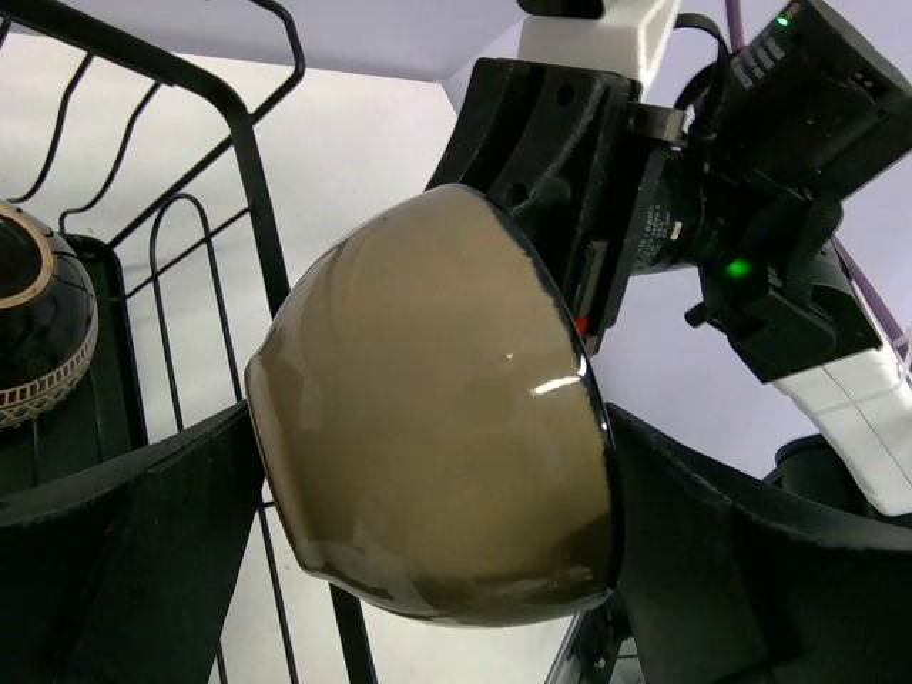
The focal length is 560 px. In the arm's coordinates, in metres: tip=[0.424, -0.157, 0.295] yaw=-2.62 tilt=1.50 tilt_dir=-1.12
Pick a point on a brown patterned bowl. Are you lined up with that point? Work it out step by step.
Brown patterned bowl: at (49, 309)
Spot straight below the gripper: (75, 562)
Error right in the picture ≈ -0.075 m
Error up in the picture ≈ 0.071 m
Picture right, in the arm's axes = (cos(yaw), sin(yaw)) = (cos(-2.62), sin(-2.62)) = (-0.867, -0.498)
Picture up, in the arm's axes = (-sin(yaw), cos(yaw)) = (0.498, -0.867)
Move = error right × picture right + error up × picture up = -0.075 × (-0.867, -0.498) + 0.071 × (0.498, -0.867) = (0.100, -0.024) m
Goal = tip + move = (0.424, -0.157) + (0.100, -0.024) = (0.524, -0.181) m
Distance to move = √(0.100² + (-0.024)²) = 0.103 m
Lined up (within 0.02 m)? 0.103 ≥ 0.02, so no
